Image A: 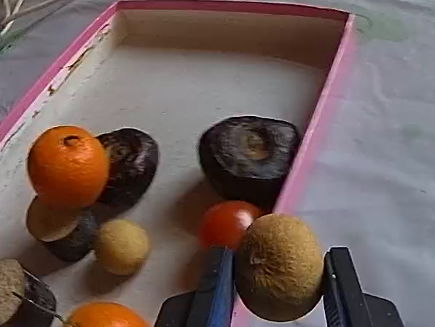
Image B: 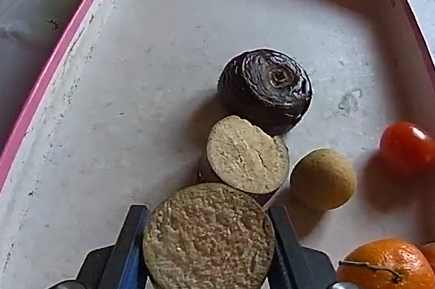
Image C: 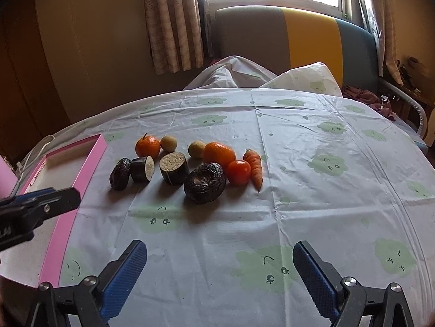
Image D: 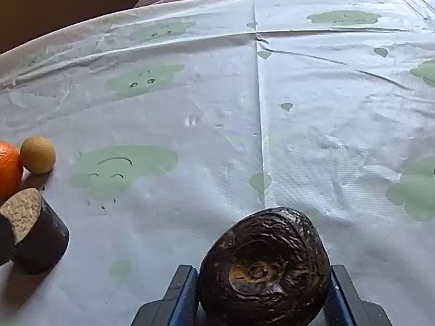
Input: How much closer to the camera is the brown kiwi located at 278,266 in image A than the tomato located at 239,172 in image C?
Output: 9.1 centimeters
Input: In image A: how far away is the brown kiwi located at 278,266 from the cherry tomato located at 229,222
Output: 7.5 centimeters
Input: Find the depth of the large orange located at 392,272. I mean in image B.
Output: 11.2 centimeters
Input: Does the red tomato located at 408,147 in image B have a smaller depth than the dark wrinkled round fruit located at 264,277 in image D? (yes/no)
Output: no
